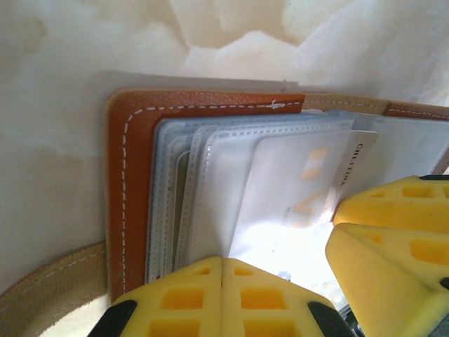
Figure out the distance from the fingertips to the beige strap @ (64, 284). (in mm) 47
